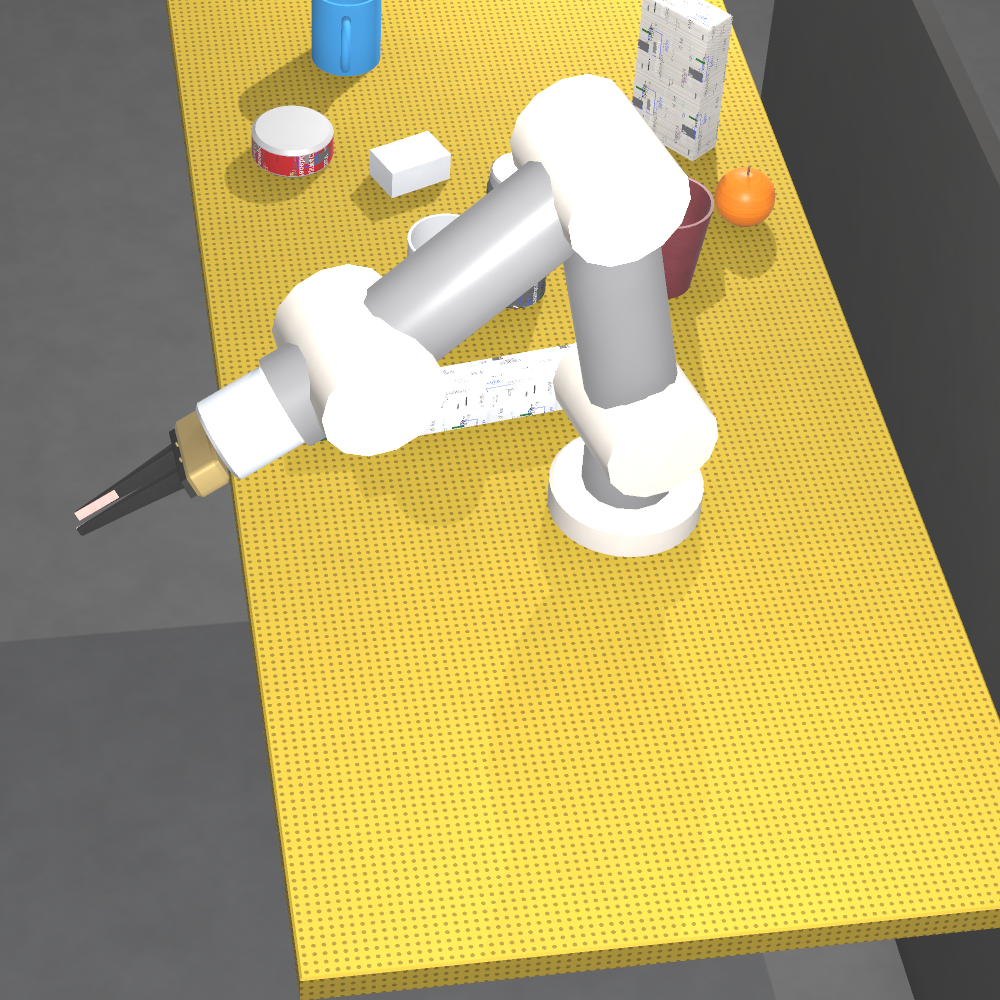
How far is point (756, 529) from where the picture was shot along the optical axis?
2.518 metres

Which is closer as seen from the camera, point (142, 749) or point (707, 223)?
point (707, 223)

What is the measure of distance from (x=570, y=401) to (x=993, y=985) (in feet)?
2.540

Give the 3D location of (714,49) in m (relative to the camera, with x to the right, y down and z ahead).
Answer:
(0.219, -0.460, 2.822)

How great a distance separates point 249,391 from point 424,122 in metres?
0.782

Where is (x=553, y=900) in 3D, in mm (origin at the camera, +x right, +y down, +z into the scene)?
(43, 320, 2203)

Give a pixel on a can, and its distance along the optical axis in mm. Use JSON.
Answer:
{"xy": [292, 141], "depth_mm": 2842}

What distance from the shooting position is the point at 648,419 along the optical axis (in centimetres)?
237.5

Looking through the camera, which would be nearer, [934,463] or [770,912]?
[770,912]

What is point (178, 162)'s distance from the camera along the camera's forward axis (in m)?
4.018

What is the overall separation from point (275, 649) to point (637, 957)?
0.429 meters

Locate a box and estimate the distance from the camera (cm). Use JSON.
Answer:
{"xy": [682, 72], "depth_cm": 285.1}

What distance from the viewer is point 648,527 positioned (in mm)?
2463

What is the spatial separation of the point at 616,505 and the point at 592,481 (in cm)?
3.0

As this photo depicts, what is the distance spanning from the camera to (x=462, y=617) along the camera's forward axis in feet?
7.941

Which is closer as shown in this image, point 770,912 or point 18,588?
point 770,912

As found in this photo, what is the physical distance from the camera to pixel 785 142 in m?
3.275

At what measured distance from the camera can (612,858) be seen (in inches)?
88.07

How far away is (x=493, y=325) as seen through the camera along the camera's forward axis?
270.4 centimetres
